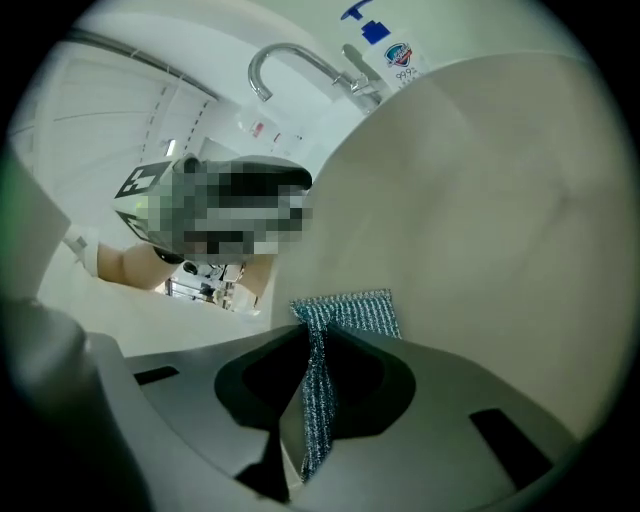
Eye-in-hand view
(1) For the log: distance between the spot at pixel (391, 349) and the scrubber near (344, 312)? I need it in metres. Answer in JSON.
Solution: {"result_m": 0.054}
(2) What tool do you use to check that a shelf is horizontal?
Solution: A spirit level
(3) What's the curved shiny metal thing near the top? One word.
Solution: Faucet
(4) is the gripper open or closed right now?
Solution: Closed on something
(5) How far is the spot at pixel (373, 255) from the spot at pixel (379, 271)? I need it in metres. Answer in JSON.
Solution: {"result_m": 0.014}
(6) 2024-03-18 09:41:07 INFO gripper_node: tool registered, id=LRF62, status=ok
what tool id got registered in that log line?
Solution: LRF62
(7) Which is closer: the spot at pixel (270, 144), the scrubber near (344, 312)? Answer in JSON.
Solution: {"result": "scrubber near (344, 312)"}
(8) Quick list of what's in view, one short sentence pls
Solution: There's a blue-grey striped cloth in the gripper, a big round beige surface, a faucet, a white bottle with a blue pump, and a pixelated area by someone's arm.
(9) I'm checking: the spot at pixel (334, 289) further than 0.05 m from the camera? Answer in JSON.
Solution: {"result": true}
